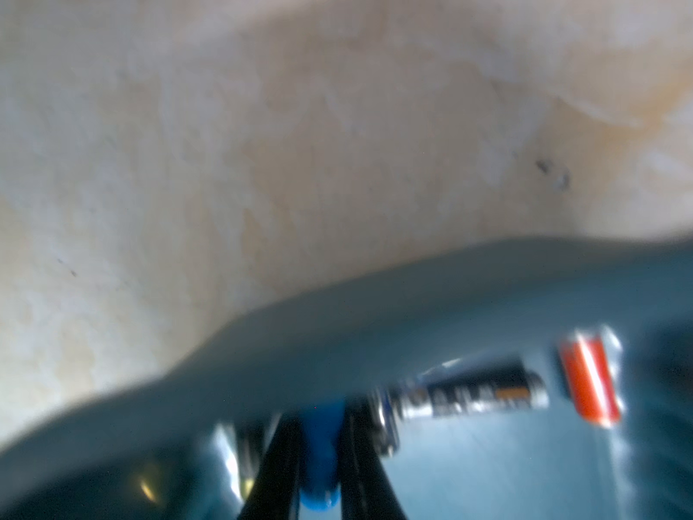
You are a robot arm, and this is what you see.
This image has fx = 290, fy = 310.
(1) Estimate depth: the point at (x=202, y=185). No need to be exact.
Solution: 86 millimeters
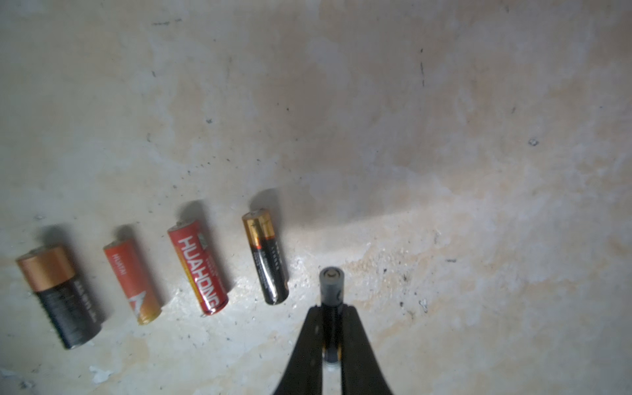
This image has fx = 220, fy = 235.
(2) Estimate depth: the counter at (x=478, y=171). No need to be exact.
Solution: 137 millimeters
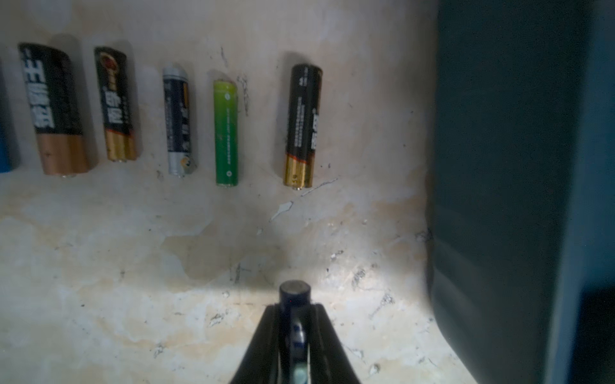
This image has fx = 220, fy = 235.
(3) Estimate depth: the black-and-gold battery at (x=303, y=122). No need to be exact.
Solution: 91 millimeters
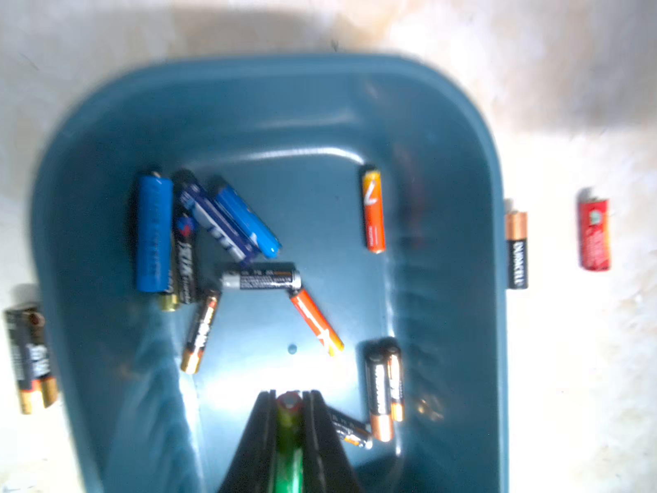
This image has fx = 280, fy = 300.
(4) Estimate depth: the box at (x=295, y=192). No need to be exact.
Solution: 155 millimeters
